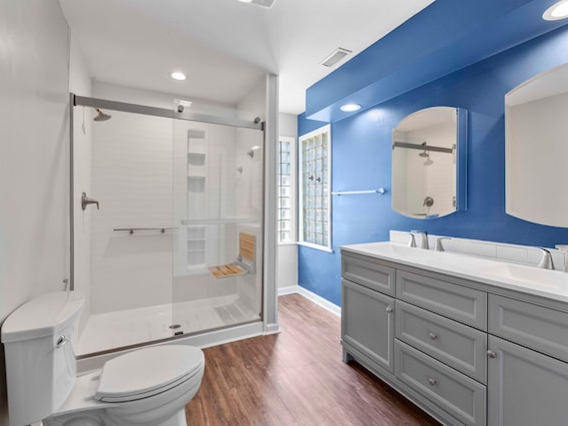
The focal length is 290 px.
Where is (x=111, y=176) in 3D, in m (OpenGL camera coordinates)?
(-1.74, 0.37, -2.91)

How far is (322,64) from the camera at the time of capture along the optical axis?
8.31 ft

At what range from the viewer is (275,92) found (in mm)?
2749

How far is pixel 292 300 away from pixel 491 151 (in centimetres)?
268

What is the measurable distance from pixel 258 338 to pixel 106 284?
1.63 meters

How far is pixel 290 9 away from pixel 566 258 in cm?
205

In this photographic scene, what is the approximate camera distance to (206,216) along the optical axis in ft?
8.34

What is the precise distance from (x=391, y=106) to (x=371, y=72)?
1.44 feet

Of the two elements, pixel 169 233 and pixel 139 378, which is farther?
pixel 169 233

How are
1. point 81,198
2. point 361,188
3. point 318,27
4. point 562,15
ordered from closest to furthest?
point 562,15 < point 318,27 < point 81,198 < point 361,188

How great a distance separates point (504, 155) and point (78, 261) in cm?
318

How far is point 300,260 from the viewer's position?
13.1ft

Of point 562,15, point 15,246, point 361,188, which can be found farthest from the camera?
point 361,188

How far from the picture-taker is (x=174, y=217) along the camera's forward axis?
245 cm

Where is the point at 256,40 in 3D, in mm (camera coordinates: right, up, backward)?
(-211, 1295, -2180)

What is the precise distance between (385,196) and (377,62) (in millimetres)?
1096

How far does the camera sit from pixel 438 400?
1.54m

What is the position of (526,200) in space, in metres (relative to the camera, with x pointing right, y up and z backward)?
(1.37, 0.07, -1.66)

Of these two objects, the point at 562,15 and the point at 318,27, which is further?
the point at 318,27

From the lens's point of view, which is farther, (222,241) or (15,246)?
(222,241)

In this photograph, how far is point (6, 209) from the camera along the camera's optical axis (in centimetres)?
109

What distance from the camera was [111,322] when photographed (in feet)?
9.28

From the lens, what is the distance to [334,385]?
196 centimetres
